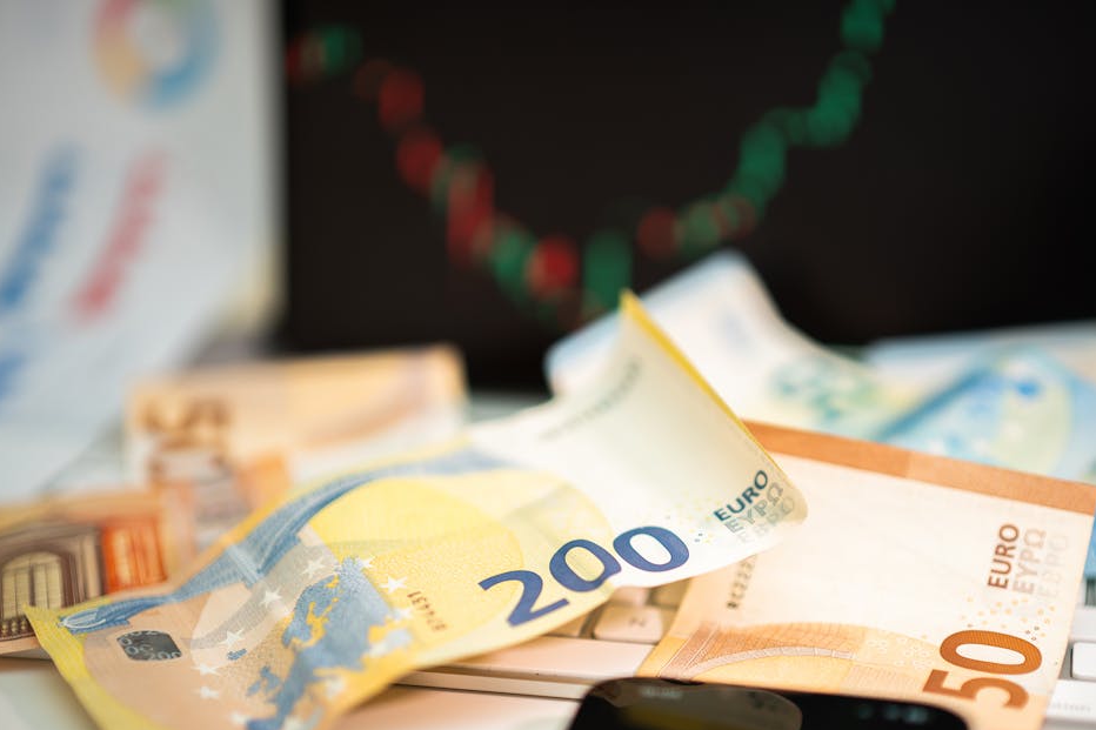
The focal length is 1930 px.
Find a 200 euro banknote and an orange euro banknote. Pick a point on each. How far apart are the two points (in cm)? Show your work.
200 euro banknote: at (426, 563), depth ≈ 36.8 cm
Orange euro banknote: at (906, 600), depth ≈ 36.8 cm
Offset across the image ≈ 9.2 cm
Depth offset = 36.8 - 36.8 = 0.0 cm
Total distance = √(offset across the image² + depth offset²) = √(9.2² + 0.0²) = 9.2 cm
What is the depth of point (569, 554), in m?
0.373
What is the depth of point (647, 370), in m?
0.408
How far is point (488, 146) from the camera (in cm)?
49.1
